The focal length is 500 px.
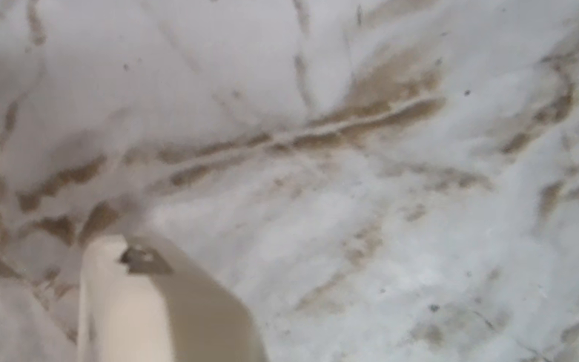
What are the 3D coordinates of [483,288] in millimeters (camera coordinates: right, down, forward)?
(36, 20, 114)

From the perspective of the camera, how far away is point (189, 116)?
0.09 metres

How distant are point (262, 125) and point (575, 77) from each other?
60 mm

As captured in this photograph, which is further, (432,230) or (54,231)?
(432,230)

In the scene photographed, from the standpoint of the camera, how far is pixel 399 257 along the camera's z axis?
10.7cm

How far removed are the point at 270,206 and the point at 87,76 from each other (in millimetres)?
40

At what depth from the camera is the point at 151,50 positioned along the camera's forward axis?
86 mm

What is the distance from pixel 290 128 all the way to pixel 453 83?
31 millimetres

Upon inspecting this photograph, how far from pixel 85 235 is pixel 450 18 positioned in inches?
2.99

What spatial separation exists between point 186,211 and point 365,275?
0.04m

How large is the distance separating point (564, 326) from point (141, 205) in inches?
3.52

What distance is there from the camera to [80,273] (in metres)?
0.08

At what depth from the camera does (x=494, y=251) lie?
0.375 feet

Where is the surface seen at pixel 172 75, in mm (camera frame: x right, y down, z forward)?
(-21, -17, 88)

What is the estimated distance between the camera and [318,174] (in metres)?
0.10

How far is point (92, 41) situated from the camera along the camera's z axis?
8.2cm

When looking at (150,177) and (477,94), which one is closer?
(150,177)

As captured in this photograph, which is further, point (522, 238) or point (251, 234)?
point (522, 238)

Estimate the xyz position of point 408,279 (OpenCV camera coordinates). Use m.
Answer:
(0.021, 0.018, 0.108)

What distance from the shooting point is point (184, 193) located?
9.0 centimetres

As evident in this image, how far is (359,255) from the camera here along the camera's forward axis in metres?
0.10
